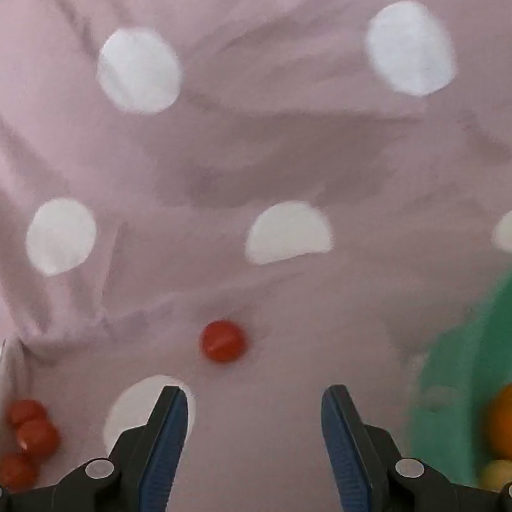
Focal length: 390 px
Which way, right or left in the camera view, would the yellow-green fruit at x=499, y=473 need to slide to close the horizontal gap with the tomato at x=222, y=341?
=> left
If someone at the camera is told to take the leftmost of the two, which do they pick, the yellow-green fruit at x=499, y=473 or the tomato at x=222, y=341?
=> the tomato
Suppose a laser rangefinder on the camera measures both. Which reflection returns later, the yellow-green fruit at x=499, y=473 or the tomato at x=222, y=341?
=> the tomato
